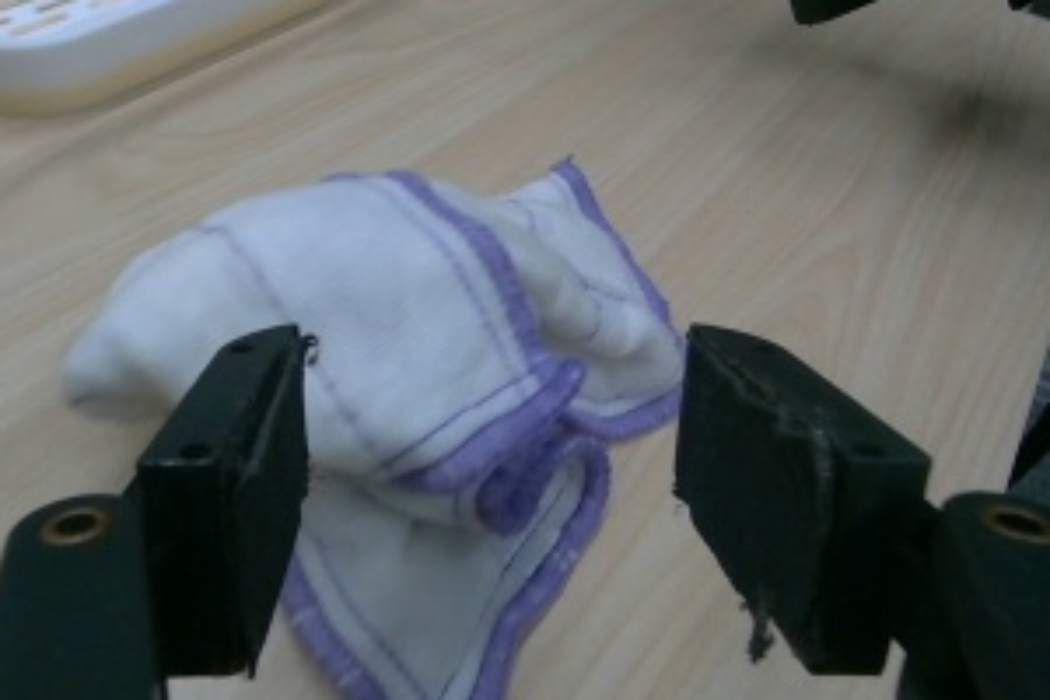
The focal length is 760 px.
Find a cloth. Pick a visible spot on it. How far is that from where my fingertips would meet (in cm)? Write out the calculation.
Where the fingertips would meet: at (499, 376), depth ≈ 11.4 cm
Cloth: at (477, 302), depth ≈ 14.5 cm
Ahead = object depth - fingertip depth = 14.5 - 11.4 = 3.1 cm
Right of the fingertips ≈ -0.1 cm
Down from the fingertips ≈ -1.2 cm
Total distance = √(ahead² + right² + down²) = √(3.1² + (-0.1)² + (-1.2)²) = 3.3 cm
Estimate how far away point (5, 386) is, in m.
0.179
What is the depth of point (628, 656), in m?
0.155
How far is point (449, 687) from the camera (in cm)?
14.6
